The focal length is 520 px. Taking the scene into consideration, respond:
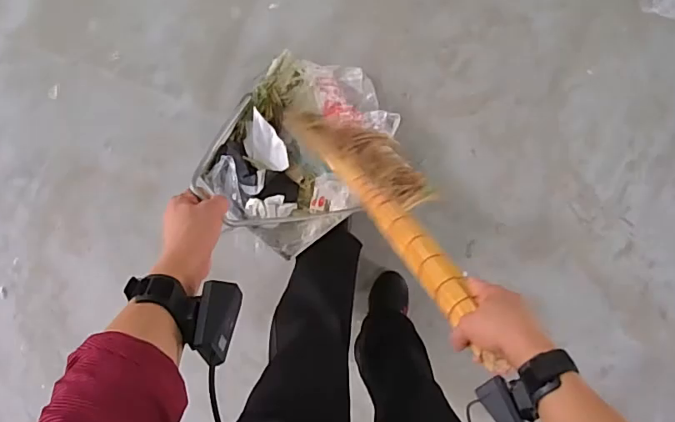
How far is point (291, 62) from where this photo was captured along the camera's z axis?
1030 millimetres

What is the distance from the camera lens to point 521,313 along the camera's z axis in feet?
1.460

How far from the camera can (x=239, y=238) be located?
969 millimetres

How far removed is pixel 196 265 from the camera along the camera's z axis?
0.464m

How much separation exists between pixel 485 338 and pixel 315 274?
0.504 meters

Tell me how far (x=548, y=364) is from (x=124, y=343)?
33.5cm

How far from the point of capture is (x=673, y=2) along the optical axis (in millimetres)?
995

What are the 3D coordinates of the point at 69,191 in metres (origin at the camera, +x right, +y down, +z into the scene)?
(-0.680, -0.064, 1.177)

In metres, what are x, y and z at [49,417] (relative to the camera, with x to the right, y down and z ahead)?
(-0.189, 0.126, 0.273)

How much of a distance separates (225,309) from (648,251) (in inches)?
43.82

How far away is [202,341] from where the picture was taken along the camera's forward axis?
0.400 m

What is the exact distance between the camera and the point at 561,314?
1149 mm

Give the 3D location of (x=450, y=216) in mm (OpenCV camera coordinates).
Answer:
(252, 10, 1134)

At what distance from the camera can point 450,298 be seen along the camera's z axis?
55.2 cm

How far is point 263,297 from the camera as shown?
106.0cm
